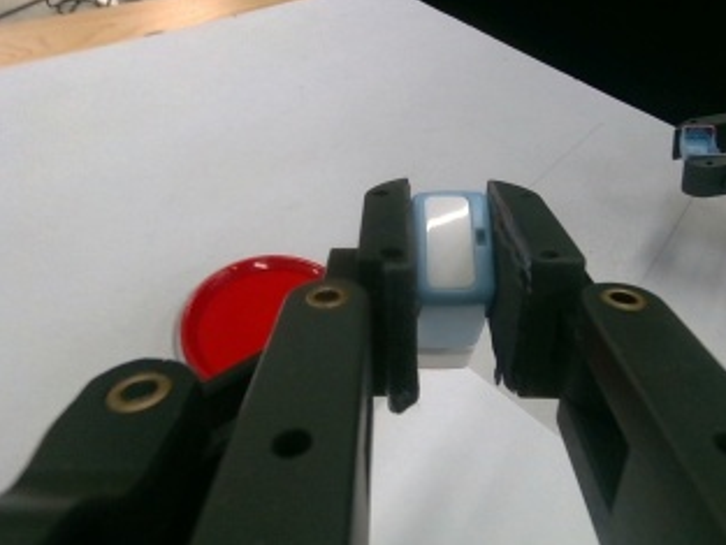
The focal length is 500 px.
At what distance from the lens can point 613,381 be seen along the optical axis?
0.06 meters

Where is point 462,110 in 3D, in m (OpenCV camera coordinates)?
(0.080, -0.129, 0.393)

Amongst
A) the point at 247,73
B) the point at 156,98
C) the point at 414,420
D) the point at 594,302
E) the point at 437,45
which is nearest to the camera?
the point at 594,302

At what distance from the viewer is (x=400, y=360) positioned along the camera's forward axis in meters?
0.09

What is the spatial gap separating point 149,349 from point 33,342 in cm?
4.3

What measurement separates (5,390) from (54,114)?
186mm

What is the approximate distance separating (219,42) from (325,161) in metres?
0.17

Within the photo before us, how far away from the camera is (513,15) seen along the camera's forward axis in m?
0.61

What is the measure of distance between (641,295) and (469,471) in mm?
142

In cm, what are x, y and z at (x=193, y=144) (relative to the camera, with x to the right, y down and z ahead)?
(-10.1, -7.7, 31.3)

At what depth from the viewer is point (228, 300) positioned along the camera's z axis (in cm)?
22.2

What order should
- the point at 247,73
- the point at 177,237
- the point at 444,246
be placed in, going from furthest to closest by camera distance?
1. the point at 247,73
2. the point at 177,237
3. the point at 444,246

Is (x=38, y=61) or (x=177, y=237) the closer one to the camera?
(x=177, y=237)

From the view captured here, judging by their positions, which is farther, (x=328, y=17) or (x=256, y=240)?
(x=328, y=17)

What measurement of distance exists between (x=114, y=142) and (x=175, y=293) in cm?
12.2

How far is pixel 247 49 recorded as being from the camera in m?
0.41

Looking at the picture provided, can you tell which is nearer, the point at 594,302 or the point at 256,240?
the point at 594,302

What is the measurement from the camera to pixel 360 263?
0.288 feet

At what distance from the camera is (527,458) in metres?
0.20

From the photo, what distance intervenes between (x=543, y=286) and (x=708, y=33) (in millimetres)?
623

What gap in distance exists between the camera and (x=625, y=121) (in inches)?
16.58

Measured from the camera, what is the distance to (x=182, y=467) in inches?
2.37

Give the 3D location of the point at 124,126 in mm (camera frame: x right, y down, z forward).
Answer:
(-142, -88, 315)
